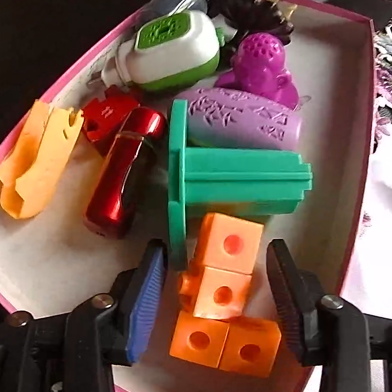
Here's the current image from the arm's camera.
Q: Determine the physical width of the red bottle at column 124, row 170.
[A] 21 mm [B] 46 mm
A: A
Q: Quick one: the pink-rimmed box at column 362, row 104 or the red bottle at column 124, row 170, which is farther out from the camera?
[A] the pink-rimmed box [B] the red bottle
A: A
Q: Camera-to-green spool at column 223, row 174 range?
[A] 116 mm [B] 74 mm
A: A
